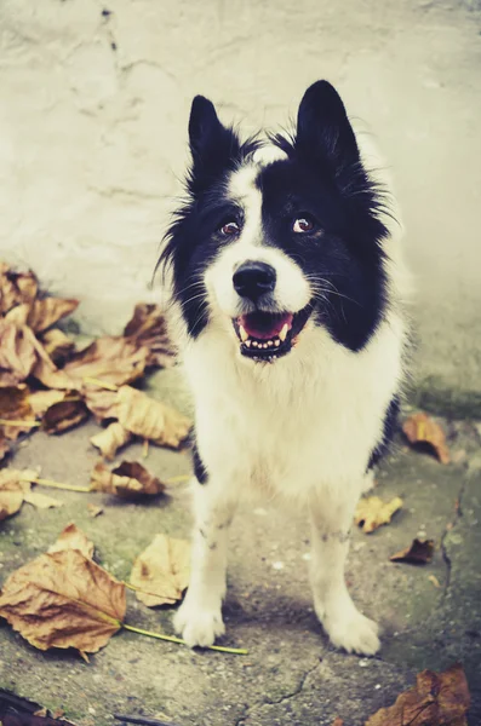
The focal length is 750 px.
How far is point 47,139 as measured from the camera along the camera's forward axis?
3510 millimetres

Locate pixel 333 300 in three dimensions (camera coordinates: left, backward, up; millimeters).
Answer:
(-254, -2045, 170)

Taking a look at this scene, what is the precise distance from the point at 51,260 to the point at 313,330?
2.03m

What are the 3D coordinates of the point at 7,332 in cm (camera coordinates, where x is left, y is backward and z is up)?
(105, -338, 14)

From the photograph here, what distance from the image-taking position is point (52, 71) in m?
3.40

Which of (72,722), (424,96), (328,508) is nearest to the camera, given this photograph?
(72,722)

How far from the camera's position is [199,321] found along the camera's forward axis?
2.19 metres

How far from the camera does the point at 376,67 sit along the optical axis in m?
3.10

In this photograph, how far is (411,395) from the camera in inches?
139

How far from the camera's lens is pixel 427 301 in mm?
3371

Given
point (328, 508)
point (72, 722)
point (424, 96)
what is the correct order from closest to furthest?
point (72, 722), point (328, 508), point (424, 96)

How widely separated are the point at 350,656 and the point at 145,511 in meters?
0.97

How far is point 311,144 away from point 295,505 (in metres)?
1.11

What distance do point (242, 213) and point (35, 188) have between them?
1876 mm

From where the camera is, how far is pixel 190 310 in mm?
2213

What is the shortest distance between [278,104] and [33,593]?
7.30 feet

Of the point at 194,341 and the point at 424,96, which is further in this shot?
the point at 424,96

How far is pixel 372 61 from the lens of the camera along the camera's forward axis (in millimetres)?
3096

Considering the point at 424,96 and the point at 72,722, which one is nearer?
the point at 72,722

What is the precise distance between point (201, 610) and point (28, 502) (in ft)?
2.73

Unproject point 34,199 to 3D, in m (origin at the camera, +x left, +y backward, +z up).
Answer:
(0.99, -3.61, 0.79)

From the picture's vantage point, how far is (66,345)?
3586 mm

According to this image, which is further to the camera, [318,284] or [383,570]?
[383,570]
